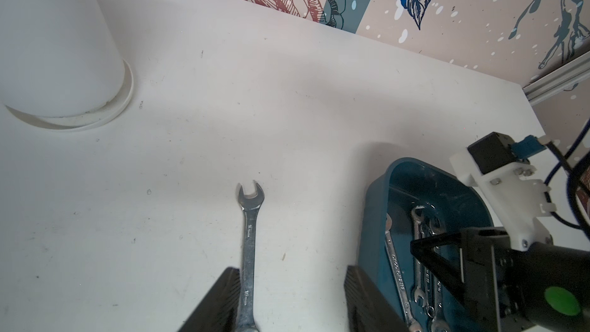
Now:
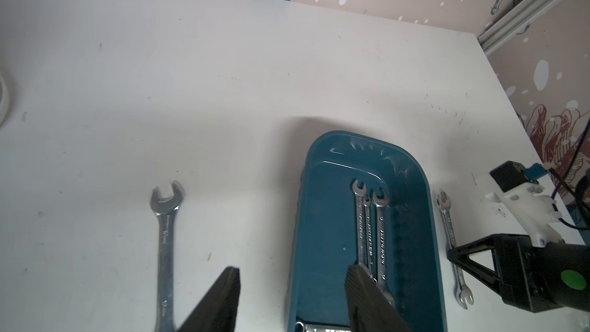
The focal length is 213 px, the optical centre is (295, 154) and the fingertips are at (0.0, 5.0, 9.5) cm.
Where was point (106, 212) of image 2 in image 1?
[201, 200]
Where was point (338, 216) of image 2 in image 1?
[398, 239]
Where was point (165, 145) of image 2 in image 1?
[250, 148]
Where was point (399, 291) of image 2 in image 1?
[457, 324]
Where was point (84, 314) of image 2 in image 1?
[179, 290]
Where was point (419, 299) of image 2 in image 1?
out of view
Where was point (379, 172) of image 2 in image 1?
[435, 203]
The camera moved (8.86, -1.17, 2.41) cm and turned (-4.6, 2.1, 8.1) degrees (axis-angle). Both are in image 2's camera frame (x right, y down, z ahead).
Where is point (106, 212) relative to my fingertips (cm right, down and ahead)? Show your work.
Same point in image 1: (201, 200)
Lens distortion: small
Without the rotation = (201, 200) rotated by (4.6, -2.1, -8.1) degrees = (199, 196)
Disparity in x = 199 - 106 = 93 px
Pixels from centre = 199 - 295 = -96 px
Depth = (focal length * move right - pixels from centre * move ahead) / disparity = (213 * 8.86 - (-96) * 2.41) / 93 = (1887.18 - (-231.36)) / 93 = 2118.54 / 93 = 22.8 cm
Right of the camera: about -20.3 cm
Down from the camera: about 5.9 cm
From the fingertips = (right, down, depth) - fingertips = (-20.3, 5.9, 22.8) - (0.0, 5.0, 9.5) = (-20.3, 0.9, 13.3) cm
Is that point where the fingertips would close? no
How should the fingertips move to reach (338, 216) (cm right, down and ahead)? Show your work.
Same point in image 1: (398, 239)
Lens distortion: small
Without the rotation = (398, 239) rotated by (4.6, -2.1, -8.1) degrees = (395, 205)
Disparity in x = 395 - 338 = 57 px
Pixels from centre = 395 - 295 = 100 px
Depth = (focal length * move right - pixels from centre * move ahead) / disparity = (213 * 8.86 - 100 * 2.41) / 57 = (1887.18 - 241) / 57 = 1646.18 / 57 = 28.9 cm
Right of the camera: about 5.9 cm
Down from the camera: about 7.9 cm
From the fingertips = (right, down, depth) - fingertips = (5.9, 7.9, 28.9) - (0.0, 5.0, 9.5) = (5.9, 2.9, 19.4) cm
Is that point where the fingertips would close? no
